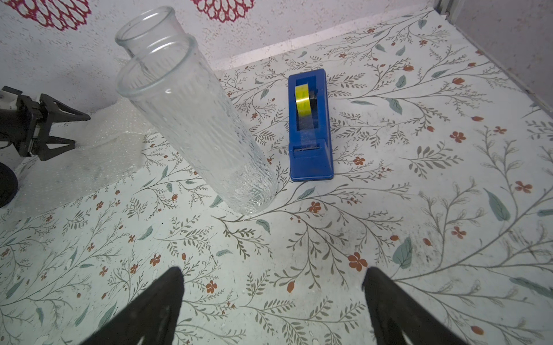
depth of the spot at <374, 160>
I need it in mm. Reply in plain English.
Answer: It's about 274 mm away.
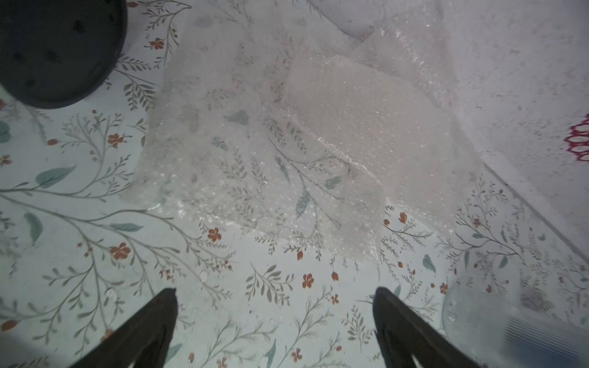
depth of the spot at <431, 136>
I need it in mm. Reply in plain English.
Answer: It's about 330 mm away.
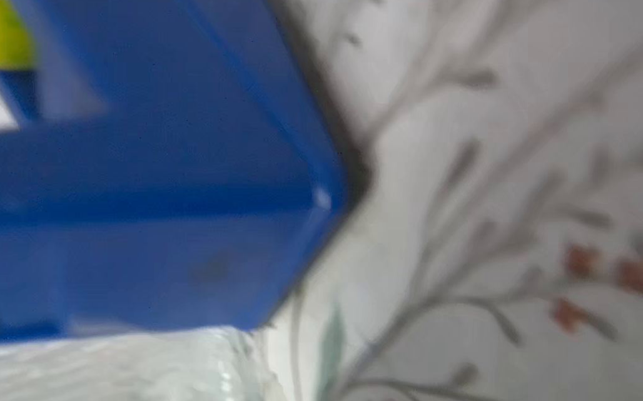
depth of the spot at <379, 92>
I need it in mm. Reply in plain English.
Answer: It's about 79 mm away.
